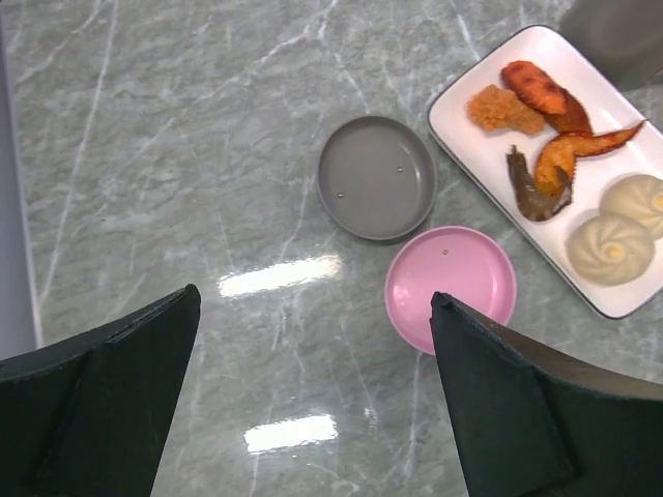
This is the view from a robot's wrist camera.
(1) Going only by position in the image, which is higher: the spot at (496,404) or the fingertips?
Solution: the fingertips
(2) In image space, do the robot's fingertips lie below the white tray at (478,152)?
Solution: yes
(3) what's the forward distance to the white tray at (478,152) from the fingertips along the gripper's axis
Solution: around 8.9 in
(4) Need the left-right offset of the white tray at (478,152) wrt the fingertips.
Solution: right by 5.5 in
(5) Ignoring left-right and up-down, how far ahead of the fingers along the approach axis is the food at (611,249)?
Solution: around 5.0 in
